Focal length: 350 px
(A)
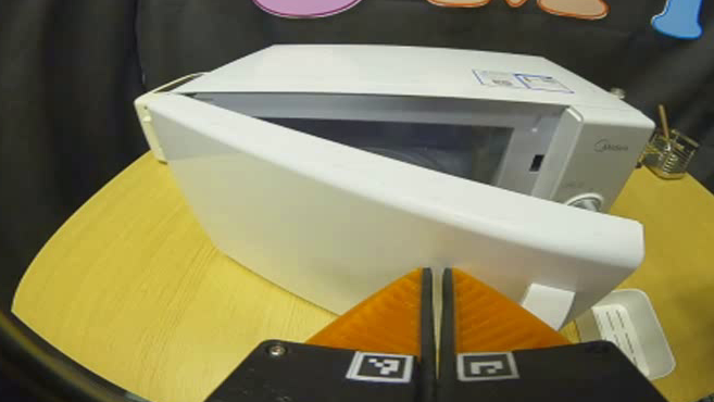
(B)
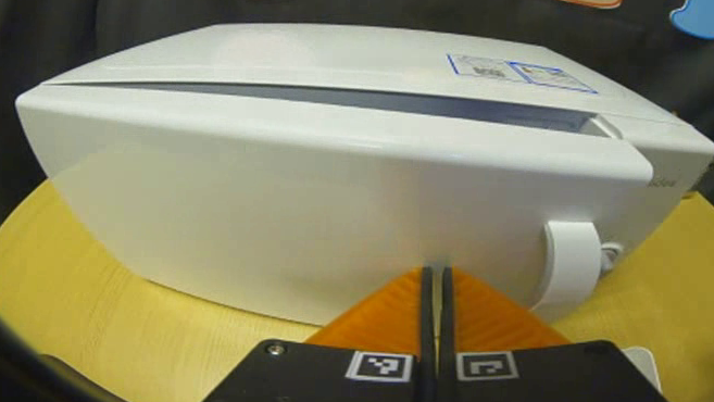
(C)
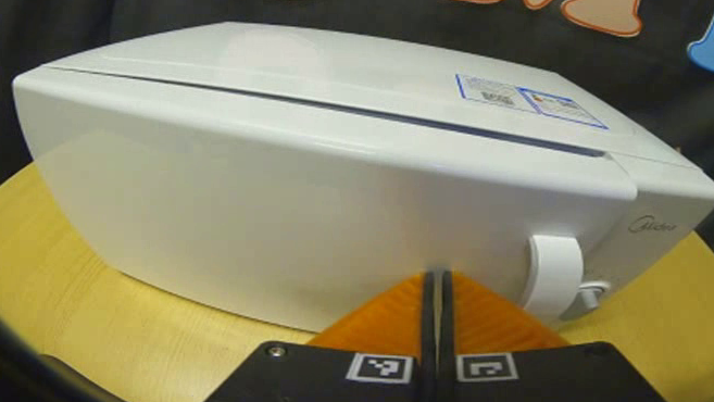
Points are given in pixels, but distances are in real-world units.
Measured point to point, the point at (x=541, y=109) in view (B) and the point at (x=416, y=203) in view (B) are 80 mm apart.
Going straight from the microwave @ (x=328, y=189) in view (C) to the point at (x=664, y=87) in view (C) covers 678 mm.
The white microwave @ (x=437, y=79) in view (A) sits 274 mm from the camera.
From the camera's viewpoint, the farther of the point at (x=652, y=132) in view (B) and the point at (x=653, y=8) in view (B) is the point at (x=653, y=8) in view (B).
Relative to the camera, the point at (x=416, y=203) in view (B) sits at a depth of 122 mm.
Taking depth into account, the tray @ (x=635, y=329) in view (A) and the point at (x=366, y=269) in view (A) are 301 mm apart.
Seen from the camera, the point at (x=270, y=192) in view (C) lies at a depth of 128 mm.
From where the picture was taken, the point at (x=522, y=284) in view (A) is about 140 mm away.
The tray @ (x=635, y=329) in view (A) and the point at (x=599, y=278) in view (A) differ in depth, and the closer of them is the point at (x=599, y=278) in view (A).
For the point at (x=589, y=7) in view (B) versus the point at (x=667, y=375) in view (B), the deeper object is the point at (x=589, y=7) in view (B).
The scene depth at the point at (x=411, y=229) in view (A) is 150 mm.
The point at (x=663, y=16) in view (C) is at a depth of 332 mm.
